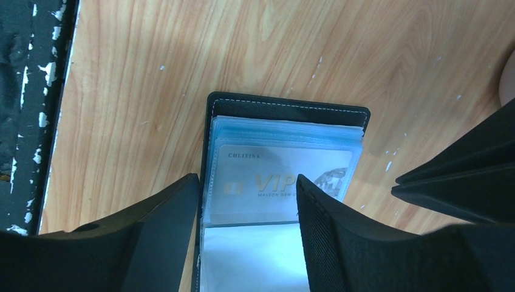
Taken left-right from the claw, the credit card at (273, 164) is located 0.017 metres right.
The camera's distance to the credit card at (273, 164) comes out to 0.156 metres.
In this image, the open card holder at (285, 104) sits on the gripper's right.
